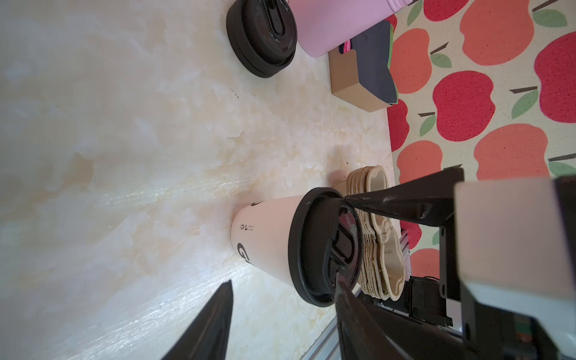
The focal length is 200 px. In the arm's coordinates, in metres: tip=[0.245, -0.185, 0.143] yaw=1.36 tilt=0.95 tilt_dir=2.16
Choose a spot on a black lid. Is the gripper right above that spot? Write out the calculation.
Black lid: pixel (325, 241)
Going straight down, the gripper lands at: (179, 252)
Error right in the image ≈ 0.051 m
Error up in the image ≈ 0.015 m
Image right, in the arm's axes = (cos(yaw), sin(yaw)) = (cos(1.36), sin(1.36)) = (0.209, 0.978)
Image up, in the arm's axes = (-sin(yaw), cos(yaw)) = (-0.978, 0.209)
Move = error right × image right + error up × image up = 0.051 × (0.209, 0.978) + 0.015 × (-0.978, 0.209) = (-0.004, 0.053) m
Target = tip + move = (0.245, -0.185) + (-0.004, 0.053) = (0.241, -0.132) m
Distance to move = √((-0.004)² + 0.053²) = 0.053 m
Lined up (within 0.02 m)? 0.053 ≥ 0.02, so no
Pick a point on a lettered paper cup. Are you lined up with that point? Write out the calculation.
Lettered paper cup: pixel (297, 236)
Going straight down, the gripper lands at: (179, 252)
Error right in the image ≈ 0.041 m
Error up in the image ≈ 0.018 m
Image right, in the arm's axes = (cos(yaw), sin(yaw)) = (cos(1.36), sin(1.36)) = (0.209, 0.978)
Image up, in the arm's axes = (-sin(yaw), cos(yaw)) = (-0.978, 0.209)
Move = error right × image right + error up × image up = 0.041 × (0.209, 0.978) + 0.018 × (-0.978, 0.209) = (-0.009, 0.044) m
Target = tip + move = (0.245, -0.185) + (-0.009, 0.044) = (0.236, -0.141) m
Distance to move = √((-0.009)² + 0.044²) = 0.045 m
Lined up (within 0.02 m)? 0.045 ≥ 0.02, so no
